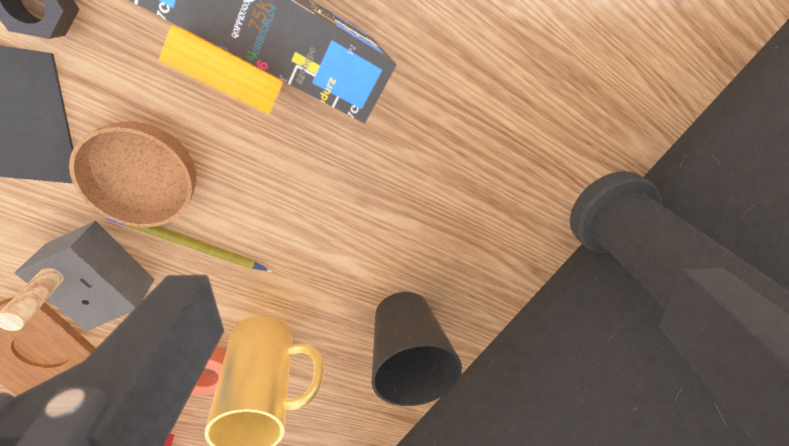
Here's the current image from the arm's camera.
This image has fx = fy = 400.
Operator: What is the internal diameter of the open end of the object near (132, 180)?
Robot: 8.0 cm.
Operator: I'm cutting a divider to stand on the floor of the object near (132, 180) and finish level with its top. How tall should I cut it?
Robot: 1.9 cm.
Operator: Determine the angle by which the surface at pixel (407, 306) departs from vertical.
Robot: 9°.
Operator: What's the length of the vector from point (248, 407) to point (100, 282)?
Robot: 16.3 cm.
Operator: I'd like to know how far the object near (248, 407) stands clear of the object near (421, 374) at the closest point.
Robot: 4.9 cm.
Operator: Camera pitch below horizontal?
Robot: 58°.
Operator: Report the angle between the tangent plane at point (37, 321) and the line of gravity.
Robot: 90°.
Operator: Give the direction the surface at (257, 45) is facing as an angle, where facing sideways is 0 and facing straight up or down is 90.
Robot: 90°.
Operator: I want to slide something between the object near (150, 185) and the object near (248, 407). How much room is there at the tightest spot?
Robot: 14.2 cm.
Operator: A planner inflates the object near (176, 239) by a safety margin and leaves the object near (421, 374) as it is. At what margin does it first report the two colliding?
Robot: 12.2 cm.
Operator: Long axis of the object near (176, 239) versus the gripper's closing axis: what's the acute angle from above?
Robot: 32°.
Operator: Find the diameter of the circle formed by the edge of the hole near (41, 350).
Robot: 5.1 cm.
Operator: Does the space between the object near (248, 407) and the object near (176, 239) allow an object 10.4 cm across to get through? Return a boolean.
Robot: False
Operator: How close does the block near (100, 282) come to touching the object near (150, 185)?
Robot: 2.7 cm.
